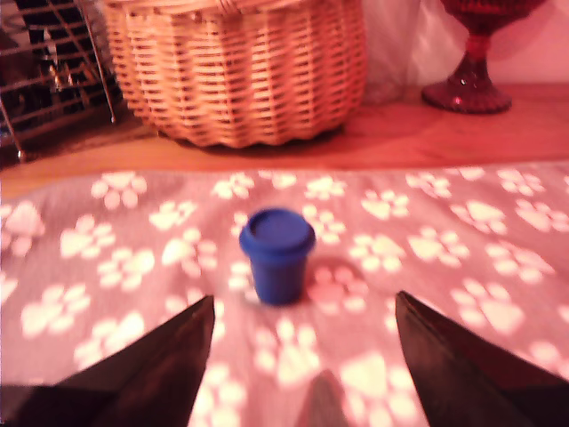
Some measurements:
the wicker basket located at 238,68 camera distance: 29 cm
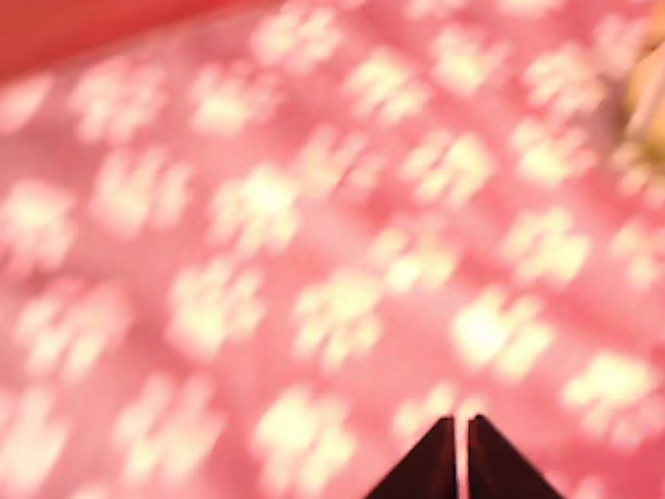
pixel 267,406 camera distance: 26 cm
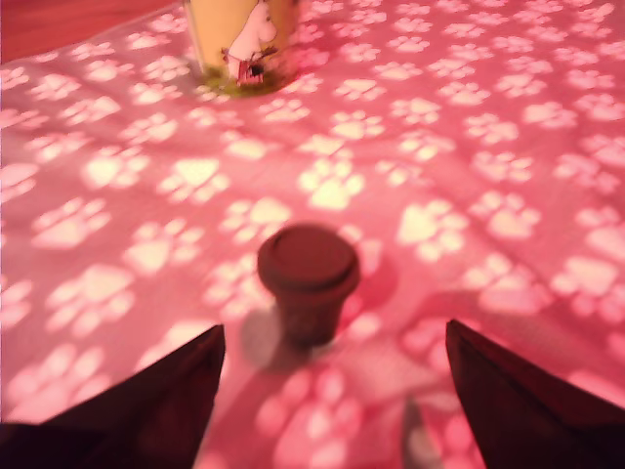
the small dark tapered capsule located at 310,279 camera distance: 14 cm
